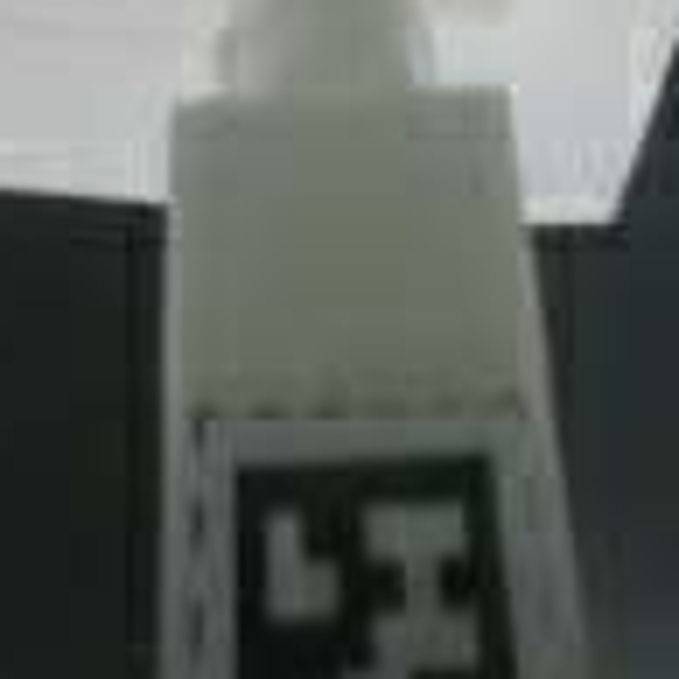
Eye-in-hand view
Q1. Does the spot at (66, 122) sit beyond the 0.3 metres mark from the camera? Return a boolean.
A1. false

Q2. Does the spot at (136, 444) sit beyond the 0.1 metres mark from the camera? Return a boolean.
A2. true

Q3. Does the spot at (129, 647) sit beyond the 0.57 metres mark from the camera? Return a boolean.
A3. false

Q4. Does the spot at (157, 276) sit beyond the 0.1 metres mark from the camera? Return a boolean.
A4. true

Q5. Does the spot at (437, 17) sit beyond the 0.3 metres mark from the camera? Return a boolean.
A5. false

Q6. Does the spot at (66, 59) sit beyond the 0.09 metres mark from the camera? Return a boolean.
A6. true

